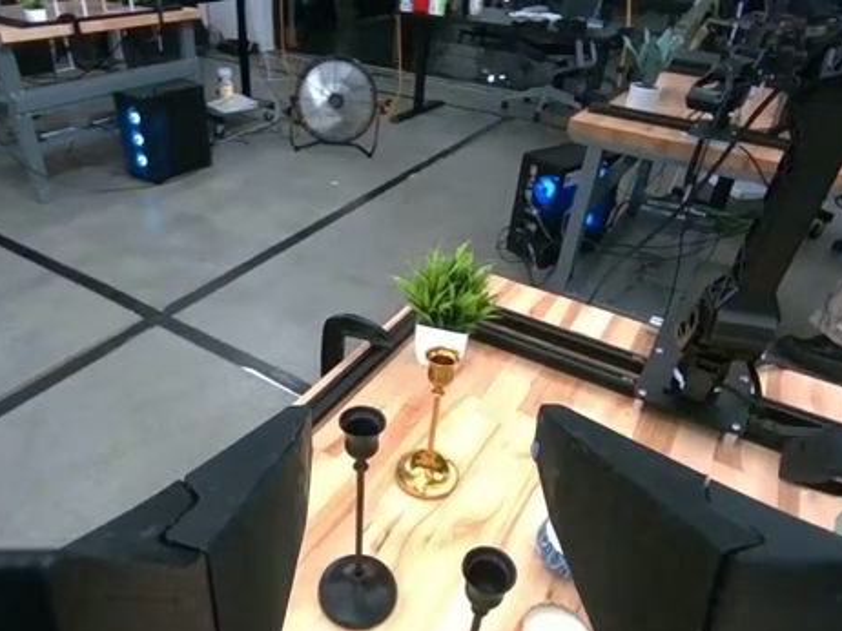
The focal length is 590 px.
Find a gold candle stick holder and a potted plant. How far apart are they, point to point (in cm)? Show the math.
Gold candle stick holder: pixel (425, 473), depth ≈ 65.6 cm
Potted plant: pixel (445, 289), depth ≈ 74.9 cm
Offset across the image ≈ 21.4 cm
Depth offset = 74.9 - 65.6 = 9.3 cm
Total distance = sqrt(offset across the image^2 + depth offset^2) = sqrt(21.4^2 + 9.3^2) = 23.3 cm
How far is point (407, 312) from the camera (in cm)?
90.7
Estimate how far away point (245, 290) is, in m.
2.73
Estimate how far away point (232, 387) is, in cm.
214.5
